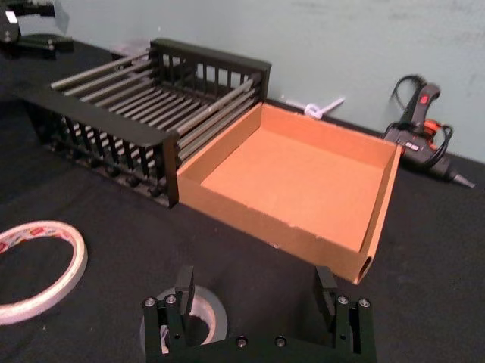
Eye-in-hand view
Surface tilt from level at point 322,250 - 89°
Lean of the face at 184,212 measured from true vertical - 90°
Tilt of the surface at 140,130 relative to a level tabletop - 1°
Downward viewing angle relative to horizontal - 40°
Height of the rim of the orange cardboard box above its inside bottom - 38 mm
